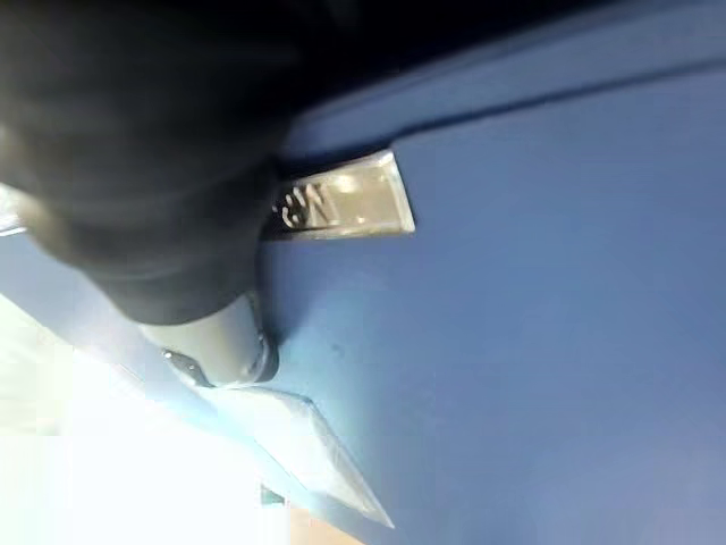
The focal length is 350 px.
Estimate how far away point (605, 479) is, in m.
0.08
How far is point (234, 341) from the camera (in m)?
0.08
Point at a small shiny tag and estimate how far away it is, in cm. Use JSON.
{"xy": [356, 199], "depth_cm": 6.0}
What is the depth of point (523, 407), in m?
0.07
